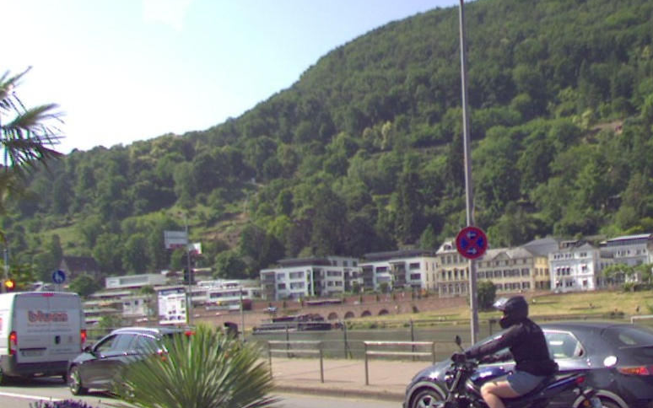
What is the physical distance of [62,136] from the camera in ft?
30.9

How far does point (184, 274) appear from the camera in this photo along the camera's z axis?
29.9 metres

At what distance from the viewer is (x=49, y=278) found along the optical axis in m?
37.9

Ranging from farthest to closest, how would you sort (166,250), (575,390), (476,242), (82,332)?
(166,250), (82,332), (476,242), (575,390)

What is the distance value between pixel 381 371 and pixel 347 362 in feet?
8.27

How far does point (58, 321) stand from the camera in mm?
23739

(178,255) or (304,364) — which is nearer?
(304,364)

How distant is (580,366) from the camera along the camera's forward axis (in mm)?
7561

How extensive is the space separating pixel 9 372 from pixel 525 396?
18.2 m

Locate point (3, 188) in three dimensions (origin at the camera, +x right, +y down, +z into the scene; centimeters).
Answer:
(-310, -12, 880)

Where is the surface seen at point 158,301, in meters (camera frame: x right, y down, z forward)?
(-5.98, 3.50, 31.41)

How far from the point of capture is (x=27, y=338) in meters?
23.3

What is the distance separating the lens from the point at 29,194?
9205 millimetres

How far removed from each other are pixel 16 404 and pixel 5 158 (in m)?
12.4

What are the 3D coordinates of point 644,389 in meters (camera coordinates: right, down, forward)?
(2.87, 1.62, 7.18)

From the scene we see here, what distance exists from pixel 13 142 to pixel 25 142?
877 mm

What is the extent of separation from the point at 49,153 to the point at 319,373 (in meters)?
14.1

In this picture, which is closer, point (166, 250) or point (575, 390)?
point (575, 390)

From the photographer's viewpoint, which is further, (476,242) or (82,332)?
(82,332)

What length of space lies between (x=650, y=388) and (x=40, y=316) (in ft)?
63.8

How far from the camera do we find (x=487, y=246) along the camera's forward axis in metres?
14.9

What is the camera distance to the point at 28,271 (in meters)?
42.9

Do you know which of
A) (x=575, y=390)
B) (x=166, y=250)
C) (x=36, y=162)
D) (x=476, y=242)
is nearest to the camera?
(x=575, y=390)
